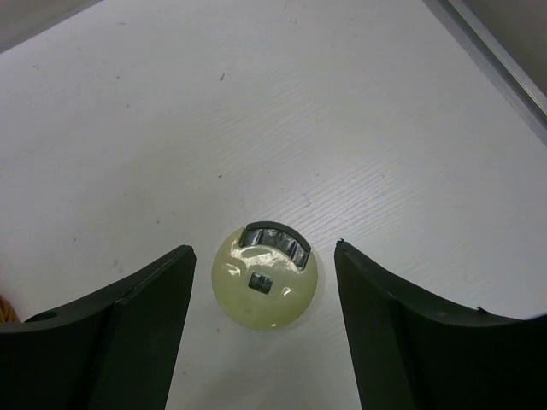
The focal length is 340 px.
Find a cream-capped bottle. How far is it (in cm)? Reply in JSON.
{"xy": [265, 278], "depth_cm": 14.5}
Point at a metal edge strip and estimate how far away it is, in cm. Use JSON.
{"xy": [496, 59], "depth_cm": 28.2}
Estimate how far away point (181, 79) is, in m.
0.296
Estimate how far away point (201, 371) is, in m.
0.239
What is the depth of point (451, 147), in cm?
26.4
